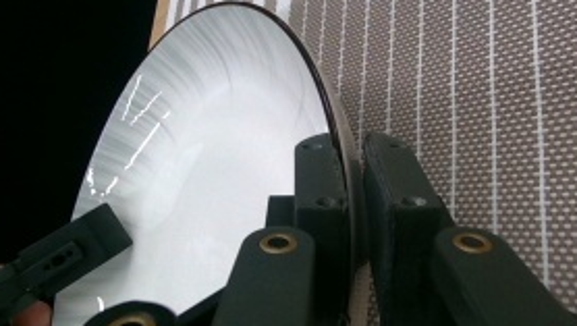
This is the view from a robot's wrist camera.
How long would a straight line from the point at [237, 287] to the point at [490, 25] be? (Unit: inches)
4.5 inches

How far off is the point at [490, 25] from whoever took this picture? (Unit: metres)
0.134 metres

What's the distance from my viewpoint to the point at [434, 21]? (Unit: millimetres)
150 millimetres

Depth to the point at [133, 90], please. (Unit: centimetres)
21.0 centimetres

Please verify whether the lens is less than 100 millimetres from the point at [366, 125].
no

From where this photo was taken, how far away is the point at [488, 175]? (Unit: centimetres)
12.5 centimetres

